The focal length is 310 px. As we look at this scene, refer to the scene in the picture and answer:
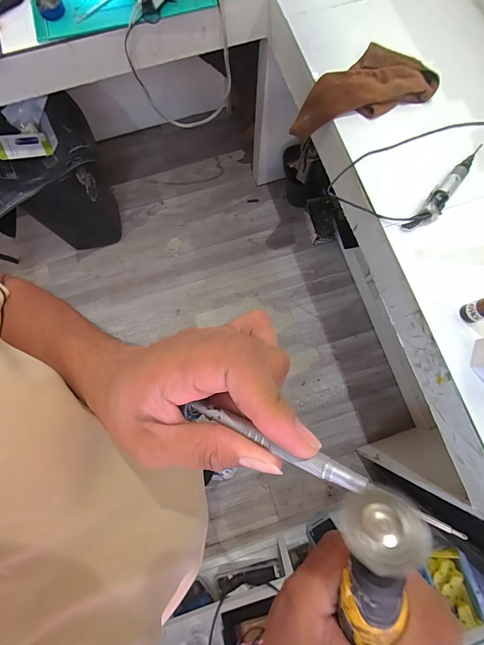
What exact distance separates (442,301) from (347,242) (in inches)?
32.06

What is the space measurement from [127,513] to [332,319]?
4.102 feet

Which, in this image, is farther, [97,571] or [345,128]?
[345,128]

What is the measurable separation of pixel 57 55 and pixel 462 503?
4.406 ft

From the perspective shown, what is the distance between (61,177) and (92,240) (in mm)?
419

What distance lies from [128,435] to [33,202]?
1.216 m

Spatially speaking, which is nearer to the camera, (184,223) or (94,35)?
(94,35)

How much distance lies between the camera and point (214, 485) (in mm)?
1236

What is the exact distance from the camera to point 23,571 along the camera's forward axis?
0.140 meters

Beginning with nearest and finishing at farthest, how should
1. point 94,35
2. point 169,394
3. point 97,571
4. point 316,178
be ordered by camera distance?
point 169,394, point 97,571, point 94,35, point 316,178

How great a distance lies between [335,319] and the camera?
1.360 meters

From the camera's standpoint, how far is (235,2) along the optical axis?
29.71 inches

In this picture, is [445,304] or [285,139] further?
[285,139]

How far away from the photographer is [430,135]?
2.134ft

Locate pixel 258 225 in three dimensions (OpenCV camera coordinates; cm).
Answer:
(7.7, -46.5, 147.1)

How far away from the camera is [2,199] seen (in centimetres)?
93.3

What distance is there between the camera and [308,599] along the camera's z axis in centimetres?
15.5

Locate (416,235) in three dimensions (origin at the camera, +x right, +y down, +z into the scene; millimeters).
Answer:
(350, -174, 619)

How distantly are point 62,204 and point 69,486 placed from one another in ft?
4.061

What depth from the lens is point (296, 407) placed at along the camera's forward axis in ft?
4.273

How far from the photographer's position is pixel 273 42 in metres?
0.850

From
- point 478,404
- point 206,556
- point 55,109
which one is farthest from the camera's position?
point 206,556

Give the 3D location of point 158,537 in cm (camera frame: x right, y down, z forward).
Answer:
(-6.6, 17.0, 24.4)
